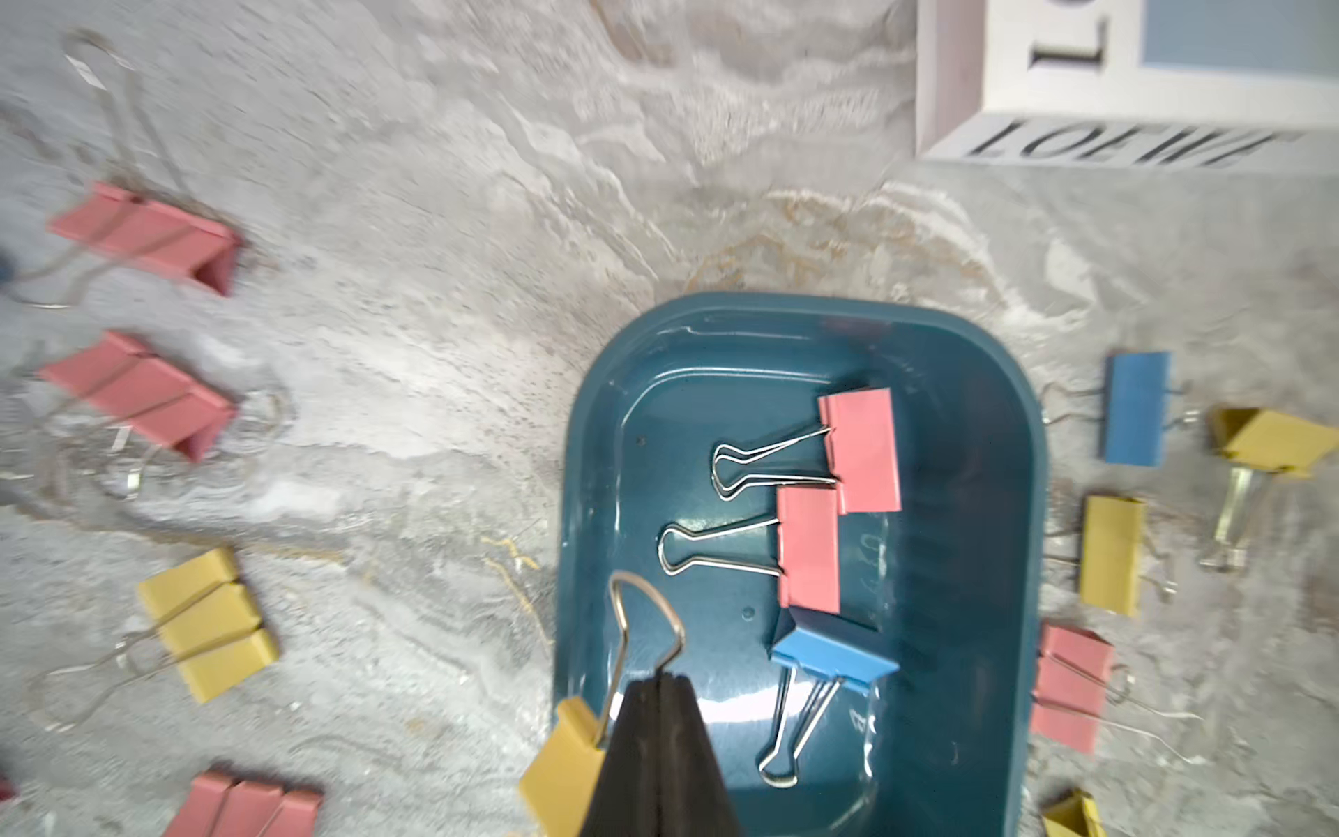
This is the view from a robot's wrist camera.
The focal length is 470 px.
[INFO] the pink clip at (858, 413)_width (centimetres): 2.7
[INFO] the yellow binder clip at (560, 777) to the pink clip at (858, 413) straight line (centimetres): 16.2
